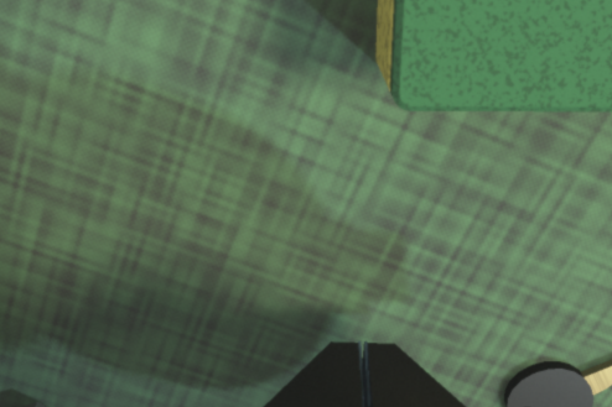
Measured against the claw, the key lies right.
The gap from the gripper tips to pixel (276, 260) is around 2.9 centimetres.
The gap from the gripper tips to pixel (289, 45) is around 7.0 centimetres.
Only counting the approach direction, the key is forward of the fingertip plane by 0.6 centimetres.
